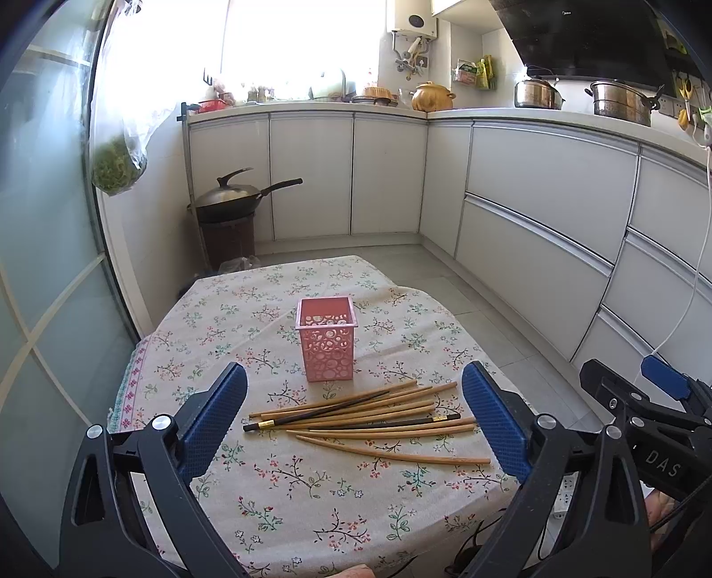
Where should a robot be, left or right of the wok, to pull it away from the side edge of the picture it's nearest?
Right
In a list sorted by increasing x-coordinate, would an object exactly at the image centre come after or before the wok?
After
